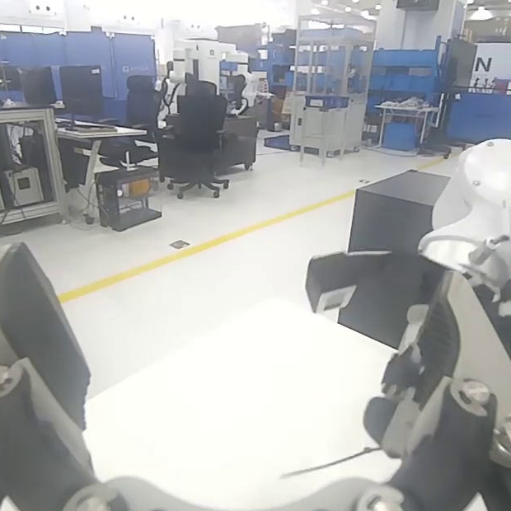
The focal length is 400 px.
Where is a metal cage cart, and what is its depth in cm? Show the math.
Position in the image: (331, 66)
Edge pixels: (291, 87), (367, 96)
Size in the image = √((367 - 291)² + (96 - 87)²) = 77 px
Actual size ≈ 111.8 cm
Distance from the camera = focal length × actual size / size in the image = 400 × 111.8 / 77 = 580.8 cm
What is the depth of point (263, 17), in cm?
687.5
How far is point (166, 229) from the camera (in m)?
3.238
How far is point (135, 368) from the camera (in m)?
1.704
